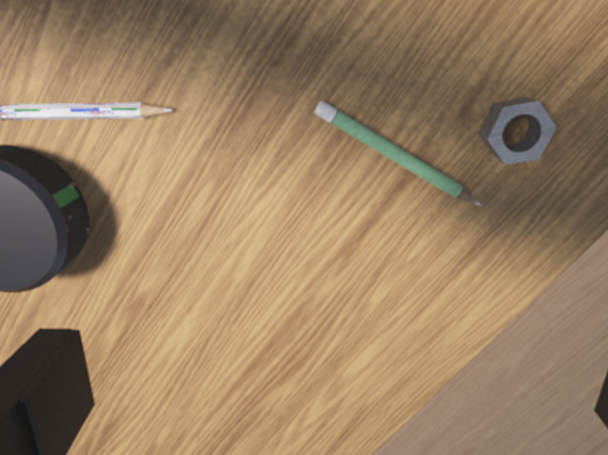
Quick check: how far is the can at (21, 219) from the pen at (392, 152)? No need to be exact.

around 21 centimeters

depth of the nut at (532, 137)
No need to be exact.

around 26 centimeters

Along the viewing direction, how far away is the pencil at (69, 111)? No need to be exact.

around 27 centimeters

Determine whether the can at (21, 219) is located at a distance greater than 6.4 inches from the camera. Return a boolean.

true

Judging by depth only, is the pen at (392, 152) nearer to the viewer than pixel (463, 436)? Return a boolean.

true

